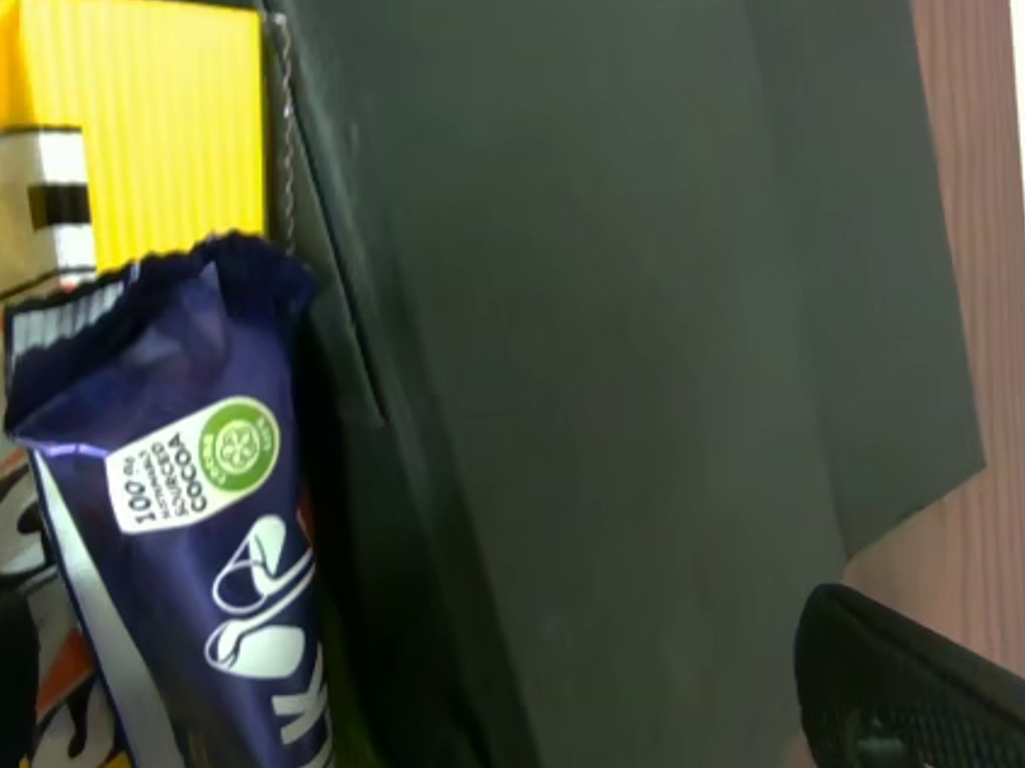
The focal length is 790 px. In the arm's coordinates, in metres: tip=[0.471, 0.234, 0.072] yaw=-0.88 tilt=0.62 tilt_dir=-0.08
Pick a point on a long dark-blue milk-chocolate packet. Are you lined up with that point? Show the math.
Long dark-blue milk-chocolate packet: pixel (151, 354)
Going straight down, the gripper lands at: (370, 626)
Gap right in the image ≈ -0.029 m
Gap up in the image ≈ 0.036 m
Image right, in the arm's axes = (cos(yaw), sin(yaw)) = (cos(-0.88), sin(-0.88)) = (0.637, -0.771)
Image up, in the arm's axes = (-sin(yaw), cos(yaw)) = (0.771, 0.637)
Move = gap right * image right + gap up * image up = -0.029 * (0.637, -0.771) + 0.036 * (0.771, 0.637) = (0.009, 0.045) m
Goal = tip + move = (0.471, 0.234) + (0.009, 0.045) = (0.480, 0.279) m
Length of the move = sqrt(0.009^2 + 0.045^2) = 0.046 m
Lined up (within 0.02 m)? 0.046 >= 0.02, so no
